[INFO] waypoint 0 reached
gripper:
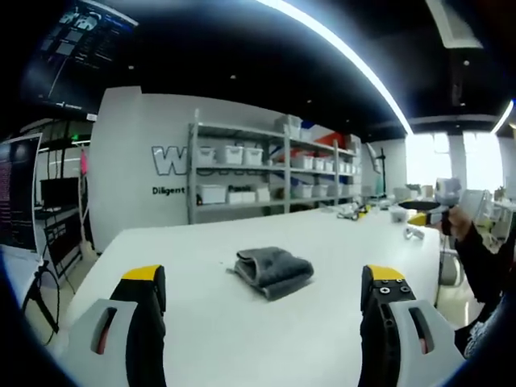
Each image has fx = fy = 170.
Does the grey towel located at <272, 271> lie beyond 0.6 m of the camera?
No.

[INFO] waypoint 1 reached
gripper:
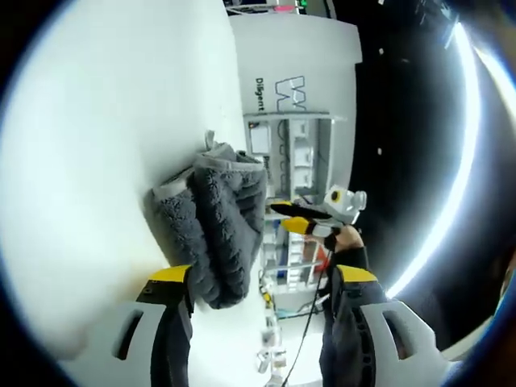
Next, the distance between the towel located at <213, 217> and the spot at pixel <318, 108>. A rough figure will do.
Estimated: 2.9 m.

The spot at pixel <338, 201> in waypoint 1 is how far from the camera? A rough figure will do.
Somewhere near 0.3 m.

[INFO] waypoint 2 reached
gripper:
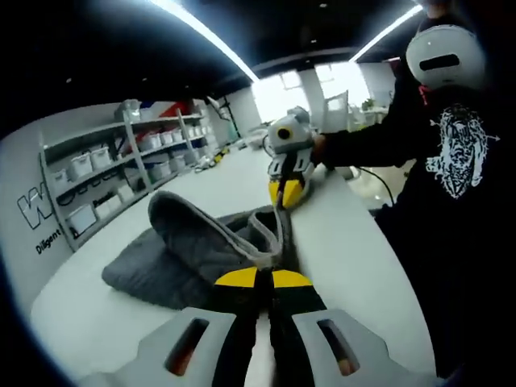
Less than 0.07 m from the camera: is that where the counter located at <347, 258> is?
No.

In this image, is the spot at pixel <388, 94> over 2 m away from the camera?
Yes.

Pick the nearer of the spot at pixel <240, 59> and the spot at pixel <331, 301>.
It's the spot at pixel <331, 301>.

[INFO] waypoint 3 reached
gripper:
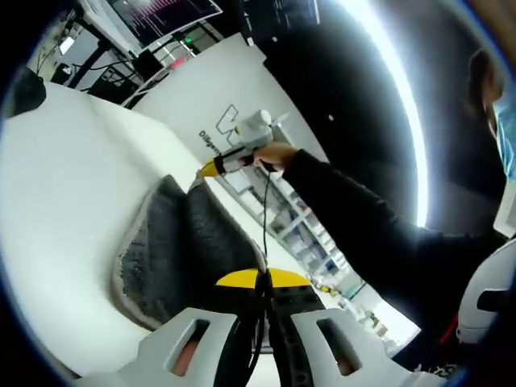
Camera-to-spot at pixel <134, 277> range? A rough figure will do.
It's roughly 0.1 m from the lens.

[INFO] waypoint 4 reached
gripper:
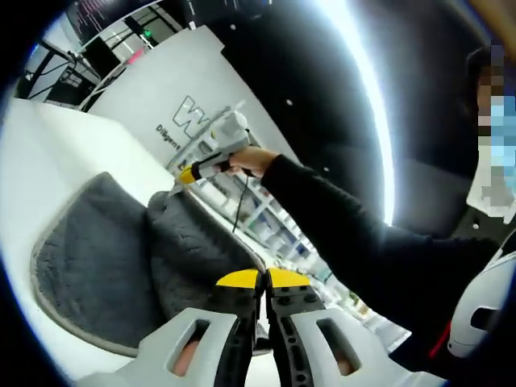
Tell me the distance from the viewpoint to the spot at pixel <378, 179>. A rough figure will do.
Looks like 2.7 m.

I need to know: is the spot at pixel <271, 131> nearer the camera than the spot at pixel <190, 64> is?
No.

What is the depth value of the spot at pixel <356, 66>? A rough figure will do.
I'd say 1.4 m.

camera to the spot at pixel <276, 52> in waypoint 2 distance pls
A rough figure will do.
Approximately 3.4 m.

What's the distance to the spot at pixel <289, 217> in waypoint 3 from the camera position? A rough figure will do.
Close to 3.6 m.

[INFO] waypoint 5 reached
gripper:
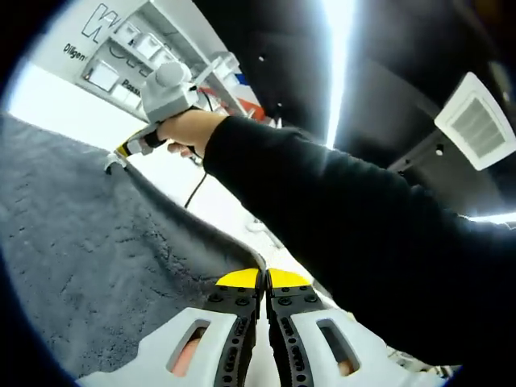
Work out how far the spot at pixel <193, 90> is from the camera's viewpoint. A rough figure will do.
Roughly 0.2 m.

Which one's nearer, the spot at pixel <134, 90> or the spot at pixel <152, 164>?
It looks like the spot at pixel <152, 164> is nearer.

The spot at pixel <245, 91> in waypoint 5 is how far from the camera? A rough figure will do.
Roughly 3.8 m from the viewpoint.

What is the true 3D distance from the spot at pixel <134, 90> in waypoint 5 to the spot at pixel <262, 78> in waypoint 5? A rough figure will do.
I get 2.7 m.

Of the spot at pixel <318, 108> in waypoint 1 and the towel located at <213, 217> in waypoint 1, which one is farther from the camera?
The spot at pixel <318, 108> in waypoint 1 is farther.

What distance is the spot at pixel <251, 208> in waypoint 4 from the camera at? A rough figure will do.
Around 3.6 m.

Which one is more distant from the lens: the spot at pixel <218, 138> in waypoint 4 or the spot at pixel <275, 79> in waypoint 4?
The spot at pixel <275, 79> in waypoint 4 is farther.

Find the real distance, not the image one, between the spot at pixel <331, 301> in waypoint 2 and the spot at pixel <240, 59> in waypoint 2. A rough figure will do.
They're about 4.2 m apart.

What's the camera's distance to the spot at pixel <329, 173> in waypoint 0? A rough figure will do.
3.5 m or so.

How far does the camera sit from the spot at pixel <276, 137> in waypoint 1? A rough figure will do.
Somewhere near 2.7 m.

